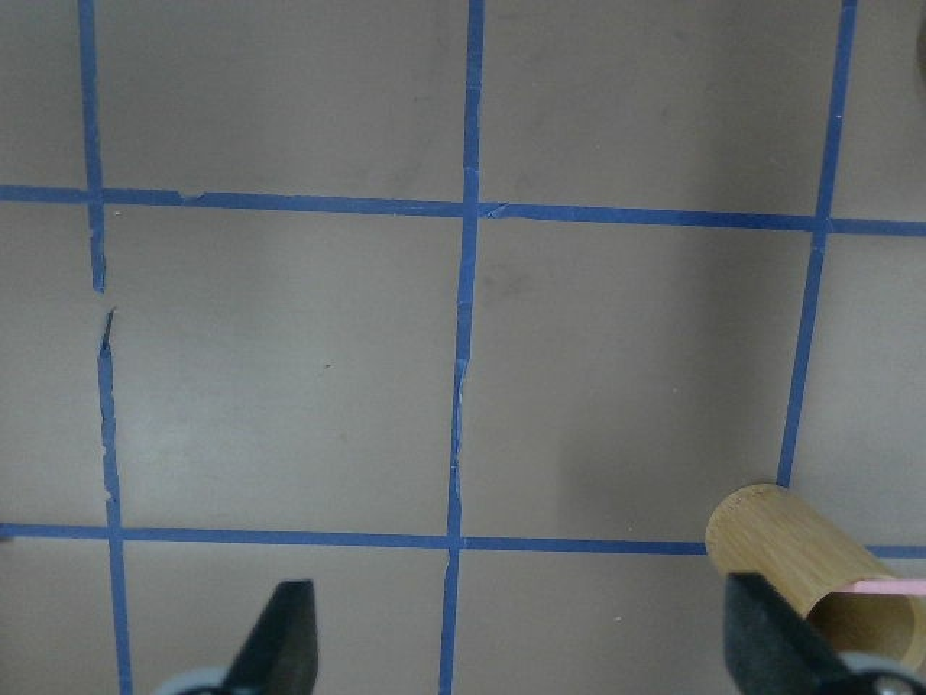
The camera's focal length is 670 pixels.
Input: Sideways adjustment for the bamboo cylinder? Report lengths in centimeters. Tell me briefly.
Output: Roughly 18.0 cm right for the bamboo cylinder.
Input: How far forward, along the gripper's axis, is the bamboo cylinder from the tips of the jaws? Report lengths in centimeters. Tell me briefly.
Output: Around 26.9 cm to go.
